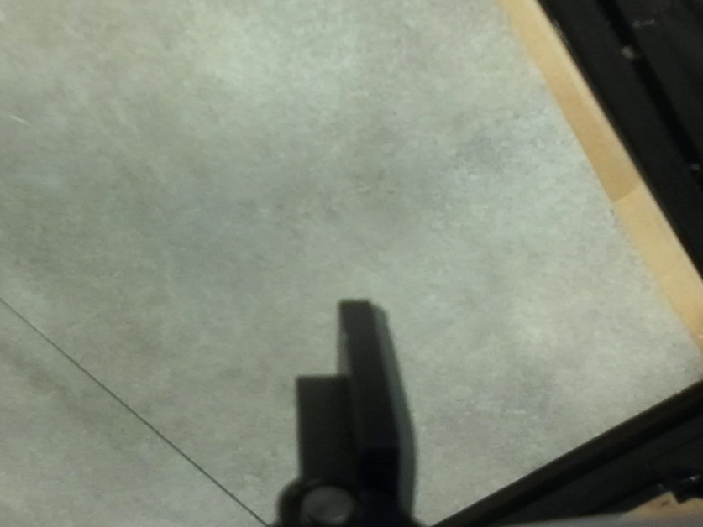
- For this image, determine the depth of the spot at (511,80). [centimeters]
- 24.6 centimetres
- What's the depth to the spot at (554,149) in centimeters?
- 25.8 centimetres
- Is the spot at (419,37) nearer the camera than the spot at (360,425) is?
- no
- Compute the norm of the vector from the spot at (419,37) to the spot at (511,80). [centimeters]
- 2.8 centimetres
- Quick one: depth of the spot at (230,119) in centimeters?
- 24.5 centimetres
